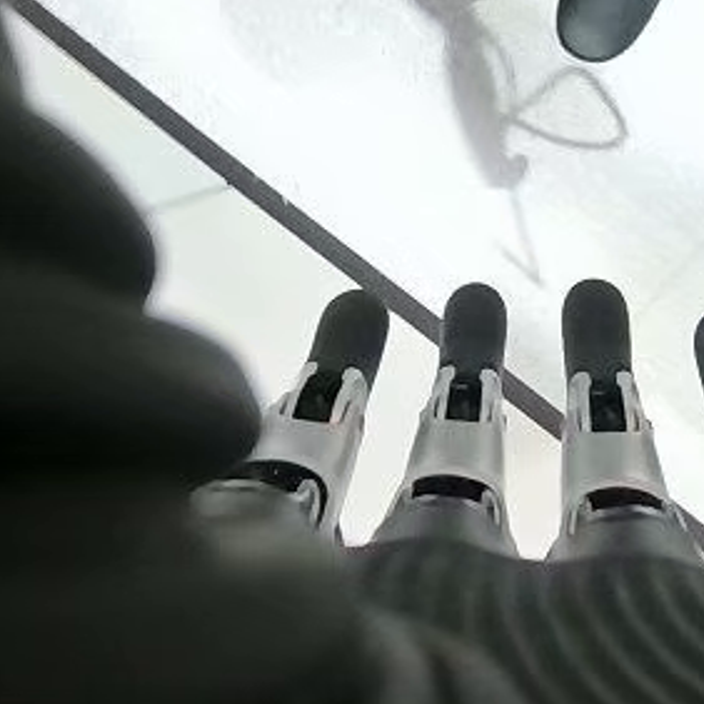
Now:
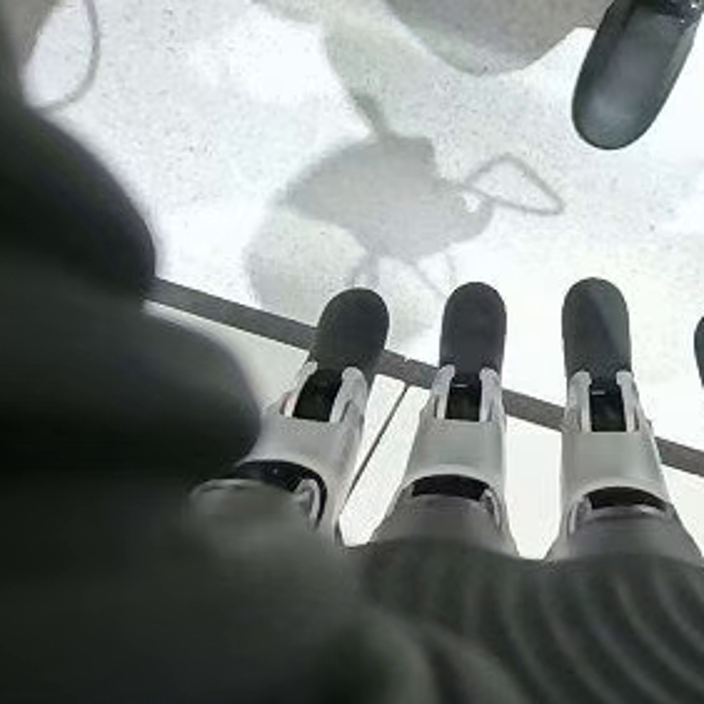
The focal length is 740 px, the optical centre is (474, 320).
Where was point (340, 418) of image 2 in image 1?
on the gripper
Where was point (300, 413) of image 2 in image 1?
on the gripper
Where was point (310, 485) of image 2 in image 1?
on the gripper
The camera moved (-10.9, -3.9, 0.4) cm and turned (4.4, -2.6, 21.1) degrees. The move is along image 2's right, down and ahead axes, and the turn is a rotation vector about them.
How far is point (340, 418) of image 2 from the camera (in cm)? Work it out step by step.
Match in image 1: it moves with the camera, so can't triangulate
Depth by eye ≈ 10.2 cm
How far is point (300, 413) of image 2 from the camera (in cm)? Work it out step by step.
Match in image 1: it moves with the camera, so can't triangulate
Depth by eye ≈ 10.1 cm
